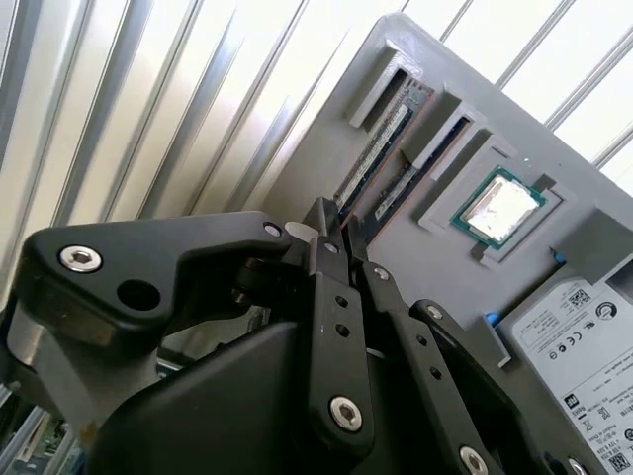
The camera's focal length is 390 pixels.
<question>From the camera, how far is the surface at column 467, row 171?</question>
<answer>19.6 cm</answer>
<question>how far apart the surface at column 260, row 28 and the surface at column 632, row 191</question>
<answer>22.3 cm</answer>
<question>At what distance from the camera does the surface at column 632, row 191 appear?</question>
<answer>22.2 cm</answer>
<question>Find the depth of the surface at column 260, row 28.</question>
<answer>17.7 cm</answer>
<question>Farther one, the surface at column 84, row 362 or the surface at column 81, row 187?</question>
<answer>The surface at column 81, row 187</answer>
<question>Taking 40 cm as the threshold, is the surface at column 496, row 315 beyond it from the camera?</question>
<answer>No</answer>
